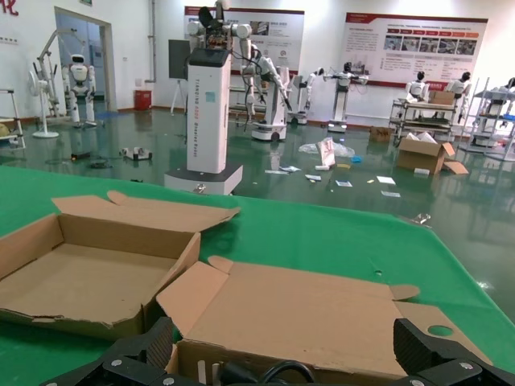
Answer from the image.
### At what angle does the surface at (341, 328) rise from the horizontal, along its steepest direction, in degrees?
15 deg

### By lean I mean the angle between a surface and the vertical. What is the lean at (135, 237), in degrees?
6 deg

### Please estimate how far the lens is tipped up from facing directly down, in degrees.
70 deg

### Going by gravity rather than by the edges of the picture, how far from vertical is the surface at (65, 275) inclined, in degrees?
88 deg

